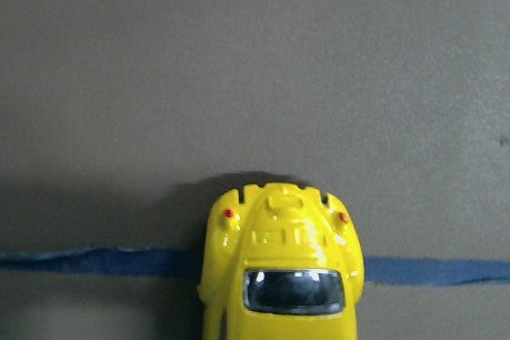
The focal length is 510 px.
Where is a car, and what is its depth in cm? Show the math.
Position in the image: (280, 288)
Edge pixels: (200, 280), (363, 280)
Size in the image = 363 − 200 = 163 px
True size ≈ 4.5 cm
Depth = focal length × true size / size in the image = 510 × 4.5 / 163 = 14.1 cm
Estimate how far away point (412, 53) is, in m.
0.158
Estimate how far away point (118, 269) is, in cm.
16.5
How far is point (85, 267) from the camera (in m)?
0.165
